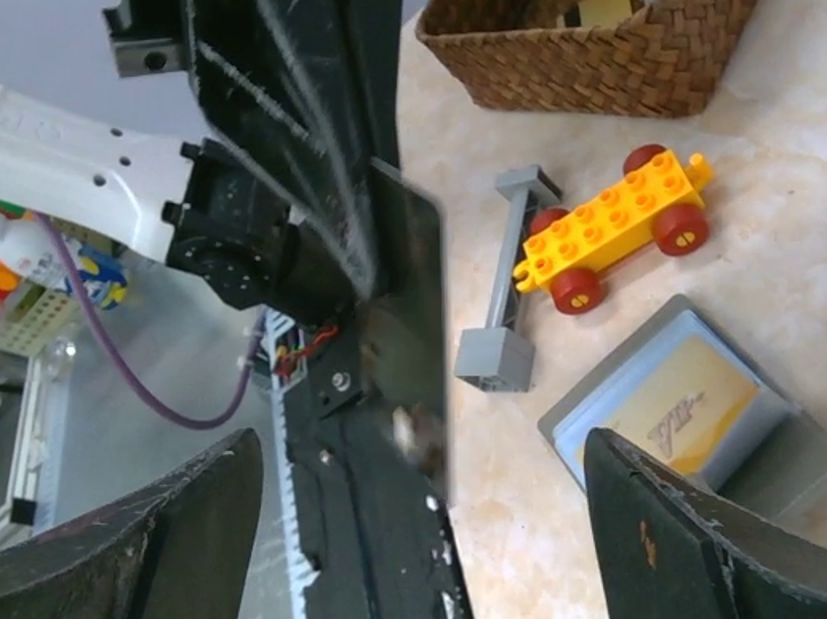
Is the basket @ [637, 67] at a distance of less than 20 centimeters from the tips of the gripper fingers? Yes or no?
no
